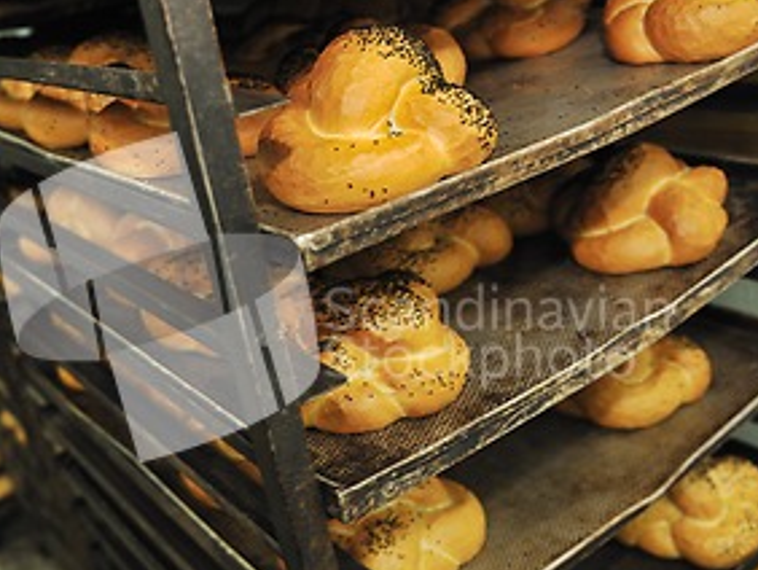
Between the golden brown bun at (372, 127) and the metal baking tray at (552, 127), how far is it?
12.5 cm
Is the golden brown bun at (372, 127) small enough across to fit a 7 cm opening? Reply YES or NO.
NO
